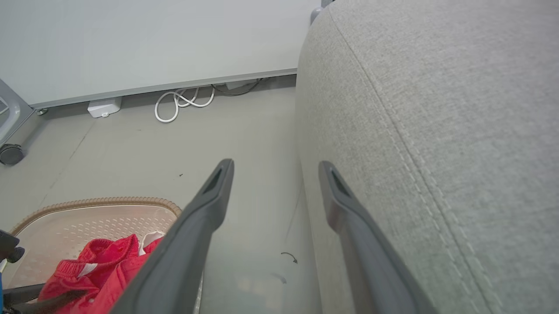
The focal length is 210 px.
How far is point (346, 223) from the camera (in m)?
0.072
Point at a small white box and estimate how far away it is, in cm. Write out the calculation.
Location: (104, 107)
Edge pixels: (88, 110), (120, 105)
Size in pixels = √((120 - 88)² + (110 - 105)²) = 32 px
Actual size ≈ 10.0 cm
Distance from the camera = focal length × actual size / size in pixels = 210 × 10.0 / 32 = 65.6 cm
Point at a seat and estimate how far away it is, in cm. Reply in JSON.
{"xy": [436, 87], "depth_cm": 13.3}
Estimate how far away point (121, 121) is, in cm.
67.3
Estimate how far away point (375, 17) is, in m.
0.211
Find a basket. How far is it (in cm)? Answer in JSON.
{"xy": [100, 203], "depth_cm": 31.9}
